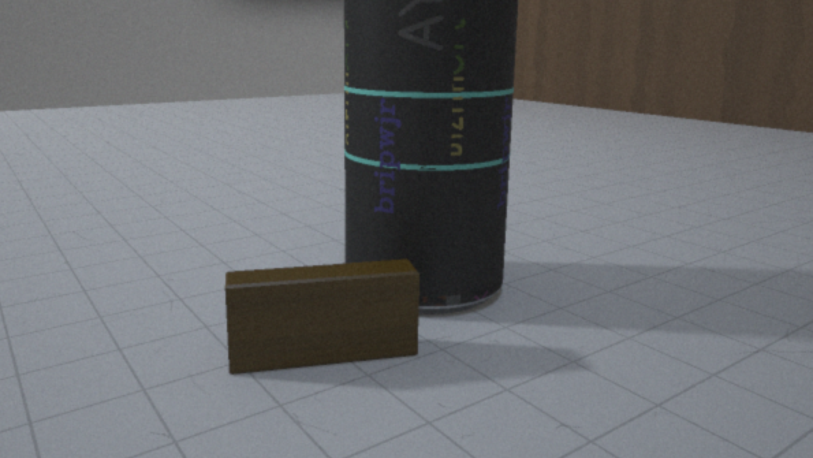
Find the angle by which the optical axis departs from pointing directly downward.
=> about 73 degrees
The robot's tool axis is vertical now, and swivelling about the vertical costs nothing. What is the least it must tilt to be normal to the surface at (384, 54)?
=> about 90 degrees
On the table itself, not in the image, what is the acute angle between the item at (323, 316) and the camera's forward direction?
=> about 75 degrees
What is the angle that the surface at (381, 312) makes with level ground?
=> about 90 degrees
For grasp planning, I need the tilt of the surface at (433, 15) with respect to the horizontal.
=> about 90 degrees
